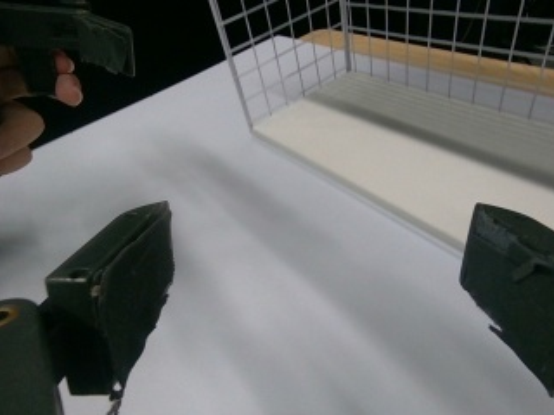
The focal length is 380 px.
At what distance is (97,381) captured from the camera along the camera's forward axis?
6.7 cm

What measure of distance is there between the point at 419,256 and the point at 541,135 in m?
0.155

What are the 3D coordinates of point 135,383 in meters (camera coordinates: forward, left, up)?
(0.232, 0.087, -0.109)

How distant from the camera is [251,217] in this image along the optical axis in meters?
0.324

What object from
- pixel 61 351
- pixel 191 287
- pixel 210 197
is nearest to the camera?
pixel 61 351

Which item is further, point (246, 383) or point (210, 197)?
point (210, 197)

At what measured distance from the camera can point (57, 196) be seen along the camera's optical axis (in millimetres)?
413

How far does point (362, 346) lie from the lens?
220 mm

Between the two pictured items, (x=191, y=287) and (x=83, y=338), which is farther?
(x=191, y=287)

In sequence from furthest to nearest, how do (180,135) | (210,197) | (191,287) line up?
1. (180,135)
2. (210,197)
3. (191,287)

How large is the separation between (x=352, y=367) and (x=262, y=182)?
0.192 m

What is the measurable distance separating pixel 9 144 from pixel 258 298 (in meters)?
0.184

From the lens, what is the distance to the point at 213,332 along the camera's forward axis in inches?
9.75

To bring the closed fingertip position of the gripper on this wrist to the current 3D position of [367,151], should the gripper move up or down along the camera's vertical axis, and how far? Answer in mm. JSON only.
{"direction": "up", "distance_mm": 57}

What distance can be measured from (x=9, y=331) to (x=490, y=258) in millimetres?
91

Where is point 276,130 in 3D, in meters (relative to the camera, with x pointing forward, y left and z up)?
(0.397, 0.001, 0.081)

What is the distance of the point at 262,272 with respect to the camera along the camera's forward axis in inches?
10.90

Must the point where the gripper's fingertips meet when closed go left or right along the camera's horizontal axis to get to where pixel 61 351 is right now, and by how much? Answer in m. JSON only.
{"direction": "left", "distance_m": 0.046}

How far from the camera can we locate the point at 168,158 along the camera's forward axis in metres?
0.425

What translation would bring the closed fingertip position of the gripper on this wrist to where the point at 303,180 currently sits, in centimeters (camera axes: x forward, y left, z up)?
(23.2, -1.5, 3.1)

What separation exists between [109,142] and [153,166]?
11.0 cm

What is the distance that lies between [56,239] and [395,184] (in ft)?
1.025

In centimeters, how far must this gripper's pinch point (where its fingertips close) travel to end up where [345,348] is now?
13.7

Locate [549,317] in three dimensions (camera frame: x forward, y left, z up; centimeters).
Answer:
(6.6, -4.9, -2.0)

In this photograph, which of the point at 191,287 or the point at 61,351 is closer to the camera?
the point at 61,351

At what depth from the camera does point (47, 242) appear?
354 millimetres

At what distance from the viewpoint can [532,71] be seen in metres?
0.387
